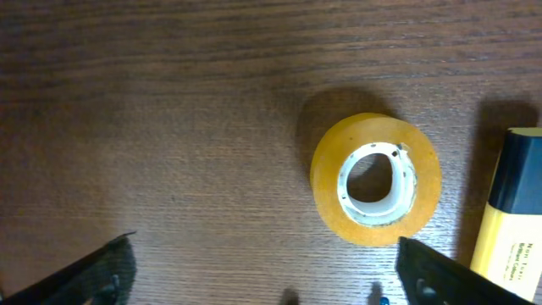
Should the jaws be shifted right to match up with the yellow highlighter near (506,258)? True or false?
True.
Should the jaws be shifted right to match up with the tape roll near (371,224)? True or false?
True.
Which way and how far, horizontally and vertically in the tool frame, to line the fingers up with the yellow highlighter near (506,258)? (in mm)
Right 106 mm, down 23 mm.
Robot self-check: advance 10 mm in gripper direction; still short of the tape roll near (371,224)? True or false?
True.
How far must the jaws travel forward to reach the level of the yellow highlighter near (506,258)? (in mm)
About 19 mm.
